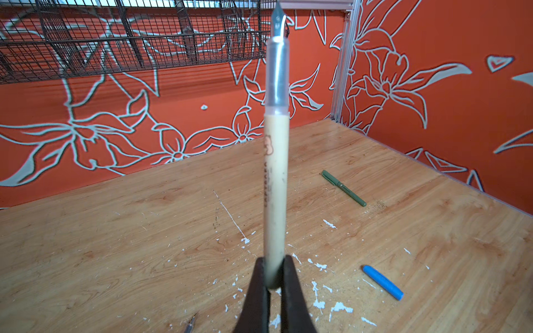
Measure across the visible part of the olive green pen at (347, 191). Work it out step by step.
Physical size: about 13.4 cm
Opposite edges: (322, 171), (365, 206)
Size in pixels = sqrt((365 - 322)^2 + (206 - 171)^2) = 55 px
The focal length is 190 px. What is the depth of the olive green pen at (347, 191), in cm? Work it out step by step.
Depth = focal length * physical size / size in pixels = 190 * 13.4 / 55 = 46.3 cm
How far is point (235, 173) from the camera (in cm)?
54.1
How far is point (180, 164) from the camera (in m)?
0.588
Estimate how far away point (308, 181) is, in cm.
50.5
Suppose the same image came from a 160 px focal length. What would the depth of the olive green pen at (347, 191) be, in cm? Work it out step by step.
Depth = focal length * physical size / size in pixels = 160 * 13.4 / 55 = 39.0 cm
